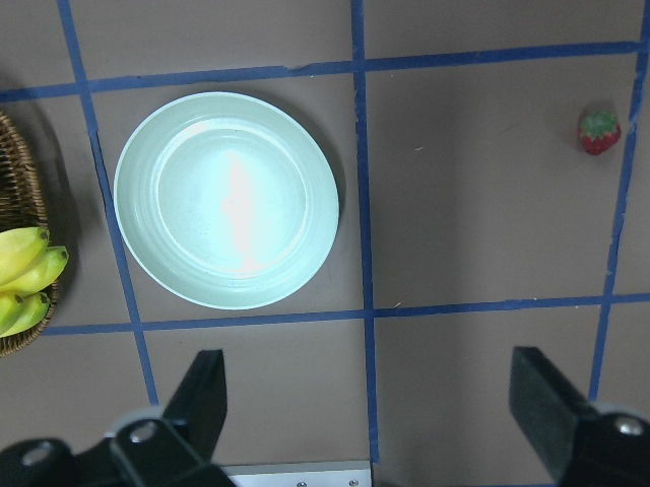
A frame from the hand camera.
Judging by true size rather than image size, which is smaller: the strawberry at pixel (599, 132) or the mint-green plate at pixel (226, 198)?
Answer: The strawberry.
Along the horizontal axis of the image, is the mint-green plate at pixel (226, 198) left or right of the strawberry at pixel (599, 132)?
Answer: Left.
